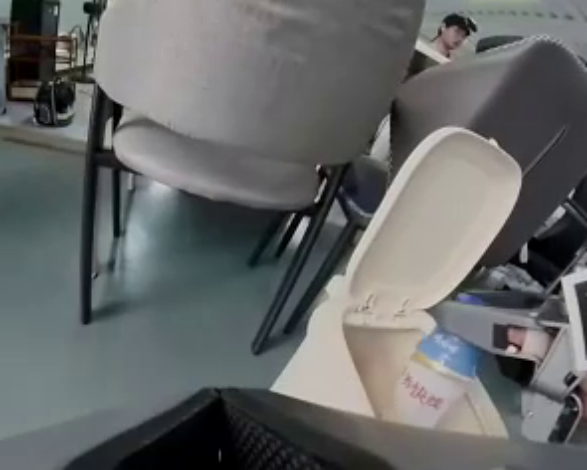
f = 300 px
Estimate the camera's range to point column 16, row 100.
215.2 cm
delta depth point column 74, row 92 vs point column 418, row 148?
183.0 cm
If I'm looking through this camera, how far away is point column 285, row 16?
23.6 cm
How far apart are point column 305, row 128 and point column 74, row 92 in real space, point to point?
288.3 cm
